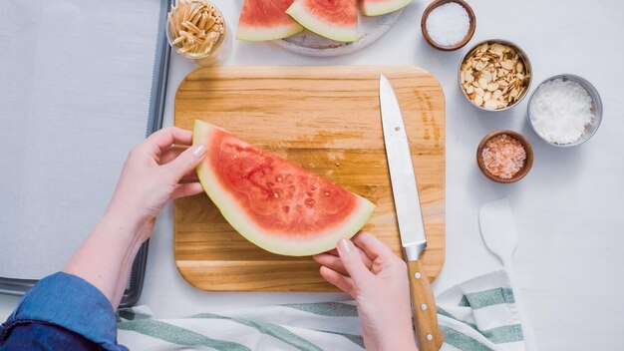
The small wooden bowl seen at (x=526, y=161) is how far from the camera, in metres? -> 0.885 metres
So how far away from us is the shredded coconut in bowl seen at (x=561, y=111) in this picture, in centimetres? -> 89.0 centimetres
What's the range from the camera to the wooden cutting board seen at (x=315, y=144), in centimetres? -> 90.7 centimetres
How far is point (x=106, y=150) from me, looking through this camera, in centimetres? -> 91.0 centimetres
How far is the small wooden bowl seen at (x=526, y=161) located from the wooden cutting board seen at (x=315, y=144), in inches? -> 10.2 inches
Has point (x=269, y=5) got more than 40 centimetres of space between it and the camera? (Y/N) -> Y
